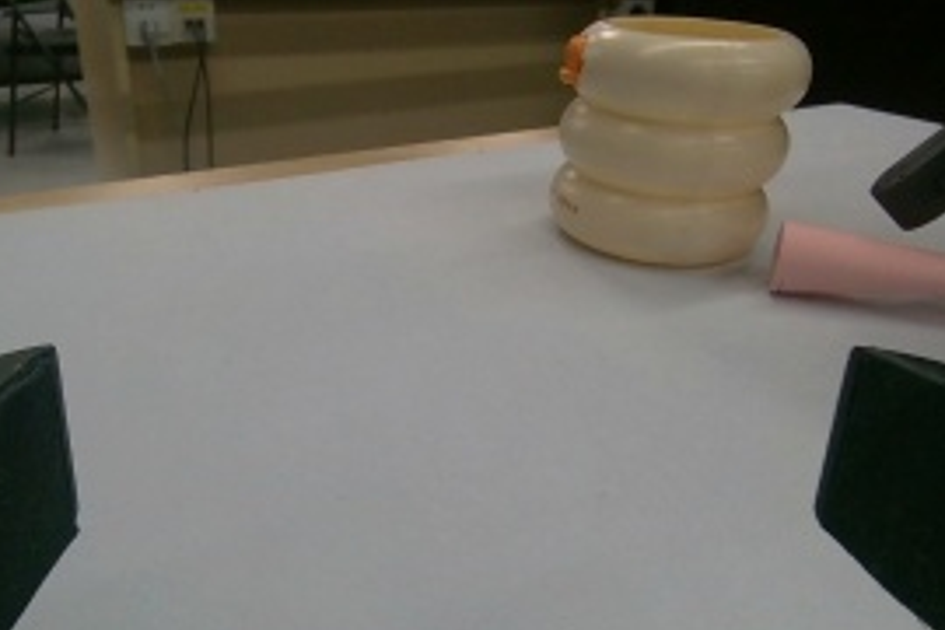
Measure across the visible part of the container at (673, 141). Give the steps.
Actual size ~ 9.7 cm
Opposite edges: (563, 132), (786, 152)
Apparent size = sqrt((786 - 563)**2 + (152 - 132)**2) = 224 px
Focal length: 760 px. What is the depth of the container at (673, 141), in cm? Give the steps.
Distance from the camera = focal length * actual size / apparent size = 760 * 9.7 / 224 = 32.9 cm
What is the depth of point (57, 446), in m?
0.087
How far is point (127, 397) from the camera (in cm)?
25.7
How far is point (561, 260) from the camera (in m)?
0.364
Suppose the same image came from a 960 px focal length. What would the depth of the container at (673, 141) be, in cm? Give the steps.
Distance from the camera = focal length * actual size / apparent size = 960 * 9.7 / 224 = 41.6 cm
